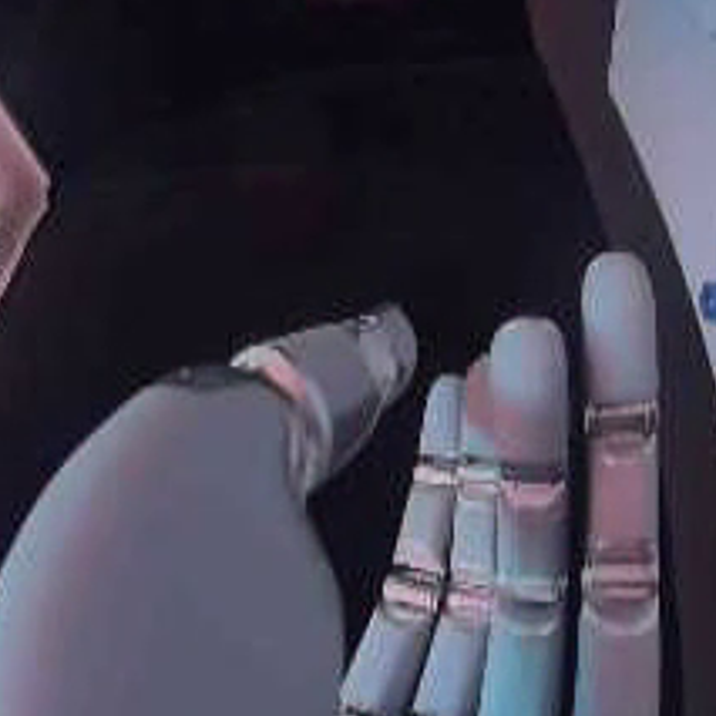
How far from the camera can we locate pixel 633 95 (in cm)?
30.1

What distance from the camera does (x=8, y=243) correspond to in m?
1.183

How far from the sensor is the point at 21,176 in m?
1.245

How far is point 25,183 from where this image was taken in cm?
126.2

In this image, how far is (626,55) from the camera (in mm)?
297

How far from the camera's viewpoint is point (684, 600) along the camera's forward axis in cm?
25.1
